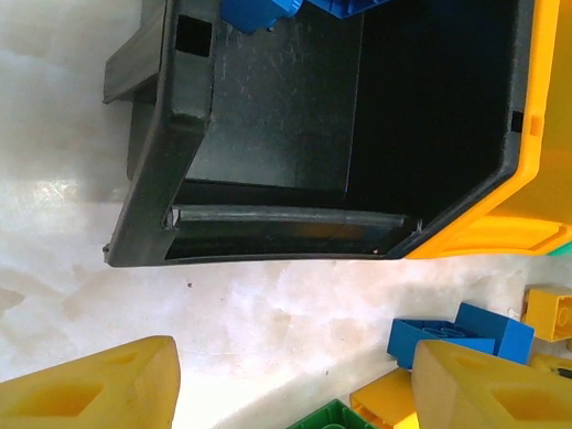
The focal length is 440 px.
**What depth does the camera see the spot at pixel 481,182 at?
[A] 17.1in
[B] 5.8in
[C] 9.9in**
B

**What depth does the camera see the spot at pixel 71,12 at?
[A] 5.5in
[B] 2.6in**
A

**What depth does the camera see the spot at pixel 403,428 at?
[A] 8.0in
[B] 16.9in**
A

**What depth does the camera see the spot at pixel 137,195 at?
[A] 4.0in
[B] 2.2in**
A

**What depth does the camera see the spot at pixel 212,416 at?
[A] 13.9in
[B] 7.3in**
B

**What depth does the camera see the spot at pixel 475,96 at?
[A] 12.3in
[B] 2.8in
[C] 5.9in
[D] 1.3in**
C

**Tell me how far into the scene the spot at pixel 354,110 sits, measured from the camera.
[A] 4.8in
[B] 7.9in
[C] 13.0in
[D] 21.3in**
B

